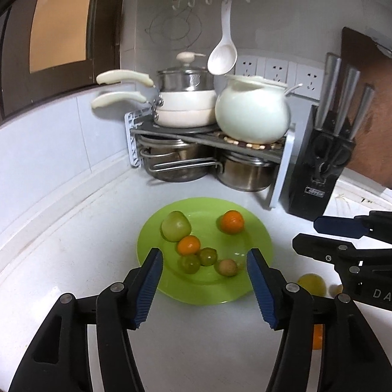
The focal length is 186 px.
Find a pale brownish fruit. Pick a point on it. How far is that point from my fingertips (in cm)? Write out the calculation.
Where the fingertips would meet: pixel (204, 252), depth ≈ 13.1 cm
Pale brownish fruit: pixel (227, 267), depth ≈ 25.0 cm
Ahead = object depth - fingertip depth = 25.0 - 13.1 = 11.9 cm
Right of the fingertips ≈ 3.2 cm
Down from the fingertips ≈ 5.4 cm
Straight-line distance = √(ahead² + right² + down²) = √(11.9² + 3.2² + 5.4²) = 13.5 cm
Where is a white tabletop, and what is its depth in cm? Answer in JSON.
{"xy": [55, 241], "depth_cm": 28.5}
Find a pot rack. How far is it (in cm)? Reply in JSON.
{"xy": [206, 135], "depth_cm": 37.3}
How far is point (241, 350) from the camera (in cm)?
17.4
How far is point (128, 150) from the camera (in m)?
0.492
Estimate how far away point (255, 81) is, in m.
0.252
